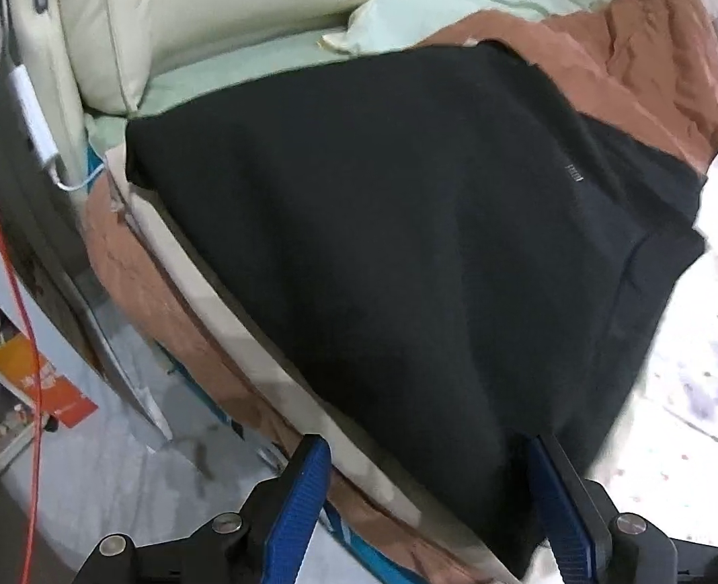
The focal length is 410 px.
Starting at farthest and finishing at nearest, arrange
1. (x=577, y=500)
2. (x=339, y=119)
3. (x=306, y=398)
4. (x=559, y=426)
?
(x=339, y=119) → (x=306, y=398) → (x=559, y=426) → (x=577, y=500)

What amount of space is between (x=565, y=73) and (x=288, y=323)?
1.583 ft

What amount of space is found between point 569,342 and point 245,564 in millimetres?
118

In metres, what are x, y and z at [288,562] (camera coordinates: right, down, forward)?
(-0.017, 0.054, 0.071)

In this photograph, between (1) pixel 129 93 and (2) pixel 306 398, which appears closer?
(2) pixel 306 398

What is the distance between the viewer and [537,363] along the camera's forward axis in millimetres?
123

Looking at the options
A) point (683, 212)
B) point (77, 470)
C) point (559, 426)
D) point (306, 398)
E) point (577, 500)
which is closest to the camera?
point (577, 500)

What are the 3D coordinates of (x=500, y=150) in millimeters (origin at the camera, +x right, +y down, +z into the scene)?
(65, -69, 183)

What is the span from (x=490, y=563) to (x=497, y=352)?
70 millimetres

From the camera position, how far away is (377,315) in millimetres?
119

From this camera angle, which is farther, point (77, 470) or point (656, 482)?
point (77, 470)

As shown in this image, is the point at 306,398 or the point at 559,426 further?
the point at 306,398

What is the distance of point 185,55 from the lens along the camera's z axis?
37.4 cm

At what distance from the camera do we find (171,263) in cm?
16.6

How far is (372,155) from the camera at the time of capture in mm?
155

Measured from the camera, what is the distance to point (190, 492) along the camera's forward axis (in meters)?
0.540

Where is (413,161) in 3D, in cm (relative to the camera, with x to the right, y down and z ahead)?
(2.0, -5.2, 15.9)

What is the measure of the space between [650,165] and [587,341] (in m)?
0.190

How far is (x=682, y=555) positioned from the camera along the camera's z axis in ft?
0.166

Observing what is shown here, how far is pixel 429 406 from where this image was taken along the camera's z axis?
0.110 meters

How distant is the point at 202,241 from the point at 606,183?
21.1cm

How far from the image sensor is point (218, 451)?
584 millimetres

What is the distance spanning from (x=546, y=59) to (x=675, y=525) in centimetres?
49.6
